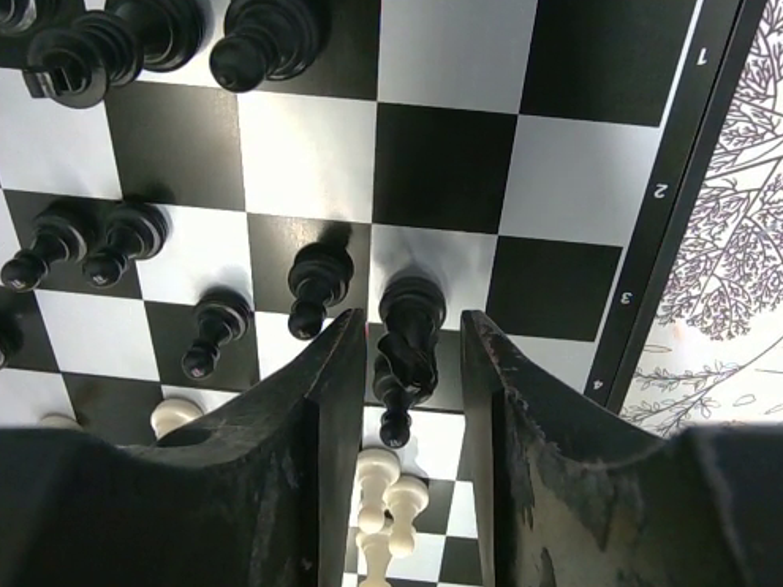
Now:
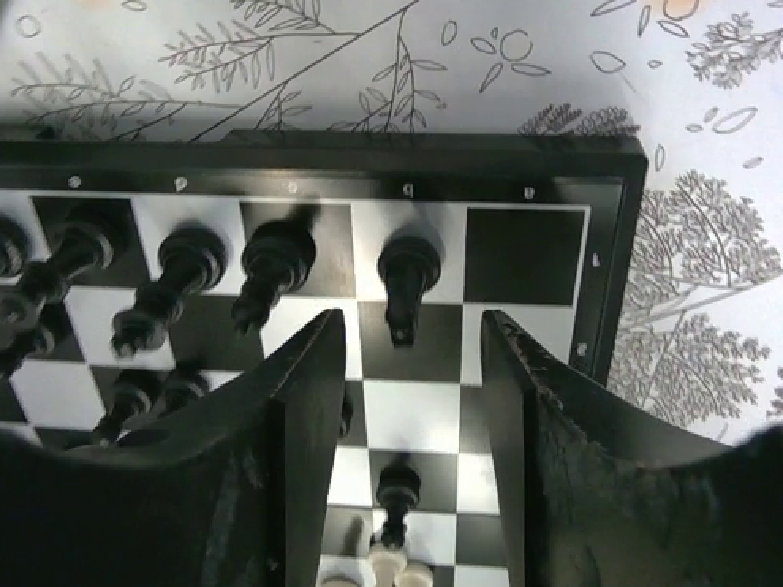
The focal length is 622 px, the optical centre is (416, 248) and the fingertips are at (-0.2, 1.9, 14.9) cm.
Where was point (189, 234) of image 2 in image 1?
out of view
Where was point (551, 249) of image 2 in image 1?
[646, 36]
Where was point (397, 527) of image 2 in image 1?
[400, 418]
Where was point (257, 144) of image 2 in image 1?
out of view
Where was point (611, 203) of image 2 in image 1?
out of view
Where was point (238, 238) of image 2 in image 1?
out of view
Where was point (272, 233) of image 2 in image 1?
out of view
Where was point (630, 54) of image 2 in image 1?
out of view
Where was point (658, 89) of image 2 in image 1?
out of view
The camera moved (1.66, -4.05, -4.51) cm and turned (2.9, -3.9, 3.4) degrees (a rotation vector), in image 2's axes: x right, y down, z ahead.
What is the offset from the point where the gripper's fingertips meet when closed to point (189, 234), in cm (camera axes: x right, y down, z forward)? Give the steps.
In image 1: out of view, so can't triangulate
Estimated depth ≈ 17.4 cm
Right of the camera = (x - centre x) * depth / focal length = (189 - 416) * 17.4 / 622 = -6.4 cm
Down from the camera = (y - centre y) * depth / focal length = (234 - 248) * 17.4 / 622 = -0.4 cm
Offset = (right, down, depth) - fingertips = (-6.4, -0.4, 17.4) - (-0.2, 1.9, 14.9) = (-6.2, -2.3, 2.5) cm
Between the fingers? no
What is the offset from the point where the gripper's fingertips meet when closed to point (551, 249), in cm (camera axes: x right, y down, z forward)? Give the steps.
In image 1: (646, 36)
Lens distortion: small
Corrected for the turn = (646, 36) rotated by (-2.9, 3.9, -3.4) degrees = (679, 51)
Shift in y = 51 - 249 = -198 px
Pixels from centre = 51 - 248 = -197 px
Depth = (focal length * move down - pixels from centre * move ahead) / shift = (622 * (-4.05) - (-197) * (-4.51)) / (-198) = (-2519.1 - 888.47) / (-198) = -3407.57 / (-198) = 17.2 cm
Right of the camera = (x - centre x) * depth / focal length = (551 - 416) * 17.2 / 622 = 3.7 cm
Down from the camera = (y - centre y) * depth / focal length = (249 - 248) * 17.2 / 622 = 0.0 cm
Offset = (right, down, depth) - fingertips = (3.7, 0.0, 17.2) - (-0.2, 1.9, 14.9) = (3.9, -1.9, 2.3) cm
Between the fingers? no
